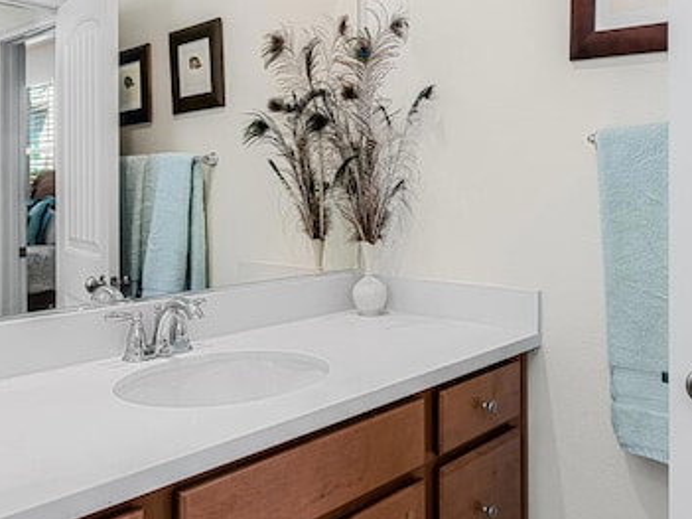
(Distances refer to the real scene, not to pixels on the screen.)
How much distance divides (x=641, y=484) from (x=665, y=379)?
11.5 inches

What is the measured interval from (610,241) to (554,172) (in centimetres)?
23

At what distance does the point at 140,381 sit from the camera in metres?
1.40

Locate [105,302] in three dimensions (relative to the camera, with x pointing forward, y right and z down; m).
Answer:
(1.52, -0.49, 0.09)

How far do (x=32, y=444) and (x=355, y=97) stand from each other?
1.24 meters

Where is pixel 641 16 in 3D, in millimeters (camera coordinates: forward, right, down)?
(1464, 634, -519)

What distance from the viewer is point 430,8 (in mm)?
1834

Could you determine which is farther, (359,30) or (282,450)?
(359,30)

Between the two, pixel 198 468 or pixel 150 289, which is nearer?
pixel 198 468

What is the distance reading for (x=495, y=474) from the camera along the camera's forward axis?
161cm

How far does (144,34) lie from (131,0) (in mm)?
75

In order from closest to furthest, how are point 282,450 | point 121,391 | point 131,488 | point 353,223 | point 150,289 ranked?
1. point 131,488
2. point 282,450
3. point 121,391
4. point 150,289
5. point 353,223

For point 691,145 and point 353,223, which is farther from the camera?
point 353,223

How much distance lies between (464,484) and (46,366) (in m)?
0.86

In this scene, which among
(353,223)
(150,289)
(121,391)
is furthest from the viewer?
(353,223)

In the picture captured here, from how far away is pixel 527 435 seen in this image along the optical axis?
1.73 m

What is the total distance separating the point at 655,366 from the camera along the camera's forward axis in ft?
4.74

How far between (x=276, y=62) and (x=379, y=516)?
44.4 inches

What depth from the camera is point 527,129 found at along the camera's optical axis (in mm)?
1674

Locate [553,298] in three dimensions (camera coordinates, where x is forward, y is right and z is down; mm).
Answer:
(1676, 492, 93)

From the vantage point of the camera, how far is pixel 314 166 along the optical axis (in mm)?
1930

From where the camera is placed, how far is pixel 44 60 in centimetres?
140

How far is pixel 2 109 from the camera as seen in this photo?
1361 millimetres
